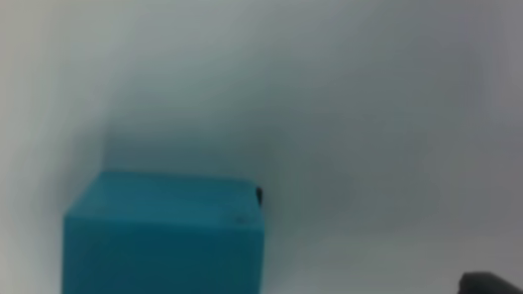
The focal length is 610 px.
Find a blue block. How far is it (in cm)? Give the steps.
Position in the image: (163, 251)
Edges: (62, 284), (259, 290)
Span in the image = sqrt((259 - 62)^2 + (290 - 284)^2) = 197 px
Real span ≈ 4.0 cm
Distance = focal length * real span / span in the image = 610 * 4.0 / 197 = 12.4 cm
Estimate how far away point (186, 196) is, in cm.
14.5
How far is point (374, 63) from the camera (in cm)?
15.8
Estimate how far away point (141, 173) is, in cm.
16.2
